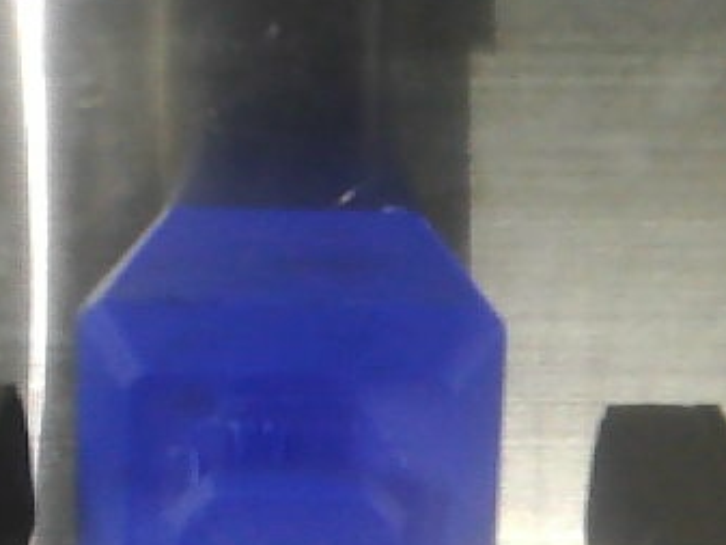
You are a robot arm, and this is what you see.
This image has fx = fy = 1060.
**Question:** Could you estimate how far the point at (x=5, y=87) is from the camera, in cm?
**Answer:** Around 16.4cm.

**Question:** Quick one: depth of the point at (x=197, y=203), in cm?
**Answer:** I'd say 17.0cm.

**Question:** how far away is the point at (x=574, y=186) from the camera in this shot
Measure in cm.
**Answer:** I'd say 17.4cm.

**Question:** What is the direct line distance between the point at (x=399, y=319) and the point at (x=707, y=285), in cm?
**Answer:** I get 8.7cm.

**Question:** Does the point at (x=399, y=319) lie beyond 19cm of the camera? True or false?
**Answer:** false

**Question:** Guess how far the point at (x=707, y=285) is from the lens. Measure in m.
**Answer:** Close to 0.179m.

